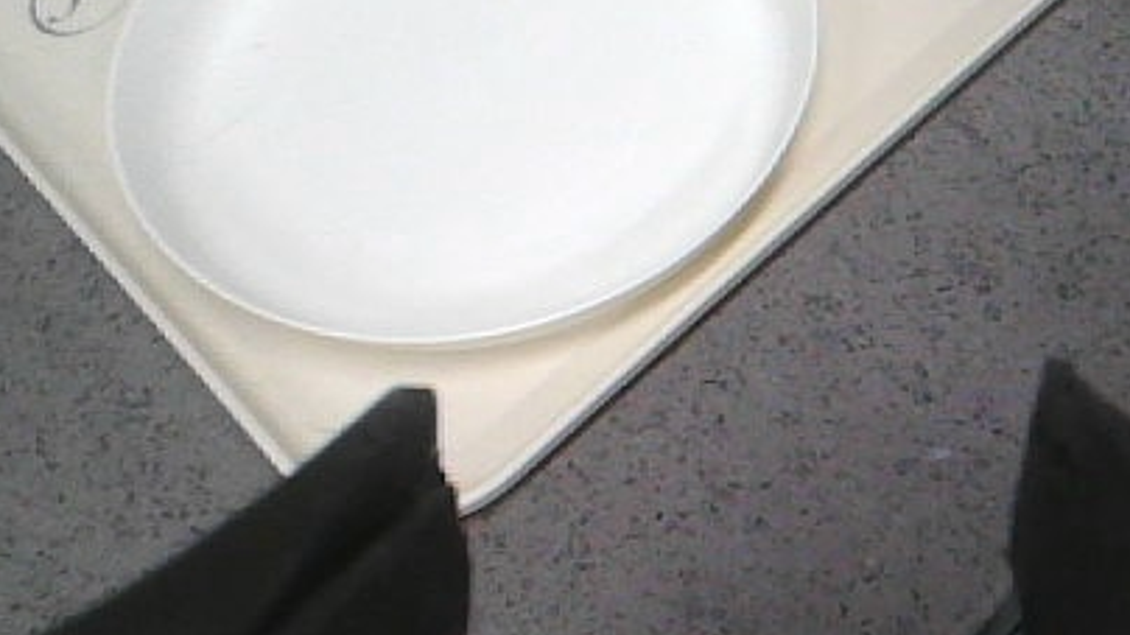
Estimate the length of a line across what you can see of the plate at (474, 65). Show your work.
Actual size ≈ 18.2 cm
Opposite edges: (113, 71), (812, 71)
Size in the image = 812 − 113 = 699 px
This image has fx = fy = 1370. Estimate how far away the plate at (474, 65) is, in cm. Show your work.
Distance = focal length × actual size / size in the image = 1370 × 18.2 / 699 = 35.7 cm
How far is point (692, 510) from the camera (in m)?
0.304
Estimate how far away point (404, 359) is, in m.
0.326
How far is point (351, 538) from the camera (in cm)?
9.1
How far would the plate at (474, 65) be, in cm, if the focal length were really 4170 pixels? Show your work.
Distance = focal length × actual size / size in the image = 4170 × 18.2 / 699 = 108.6 cm
